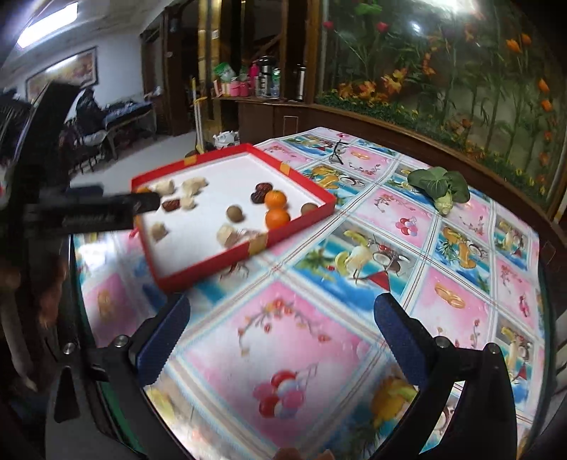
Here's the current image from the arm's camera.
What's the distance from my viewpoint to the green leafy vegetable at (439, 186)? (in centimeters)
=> 32.5 cm.
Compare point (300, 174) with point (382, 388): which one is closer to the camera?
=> Point (382, 388).
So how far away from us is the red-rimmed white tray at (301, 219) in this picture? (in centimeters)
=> 26.7 cm.
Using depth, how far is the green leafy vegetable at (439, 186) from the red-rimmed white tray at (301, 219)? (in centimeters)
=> 29.0 cm.
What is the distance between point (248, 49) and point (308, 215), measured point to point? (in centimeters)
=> 218.5 cm.
